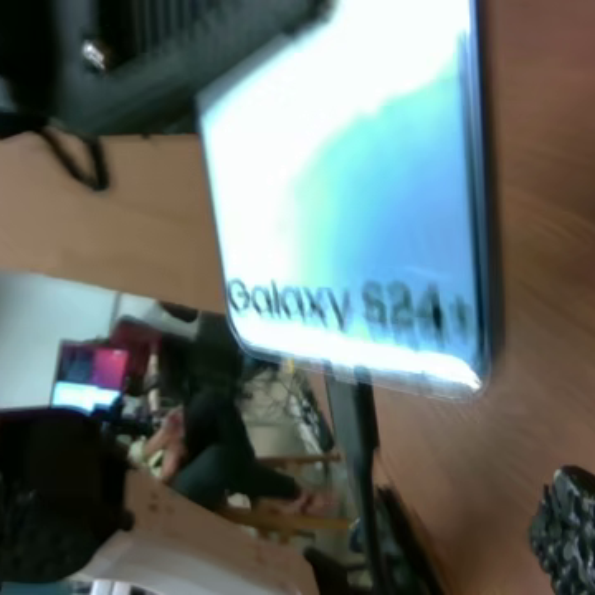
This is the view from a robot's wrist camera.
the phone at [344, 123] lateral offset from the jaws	Right 1 cm
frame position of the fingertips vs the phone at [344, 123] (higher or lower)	Lower
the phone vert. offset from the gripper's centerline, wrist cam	Up 6 cm
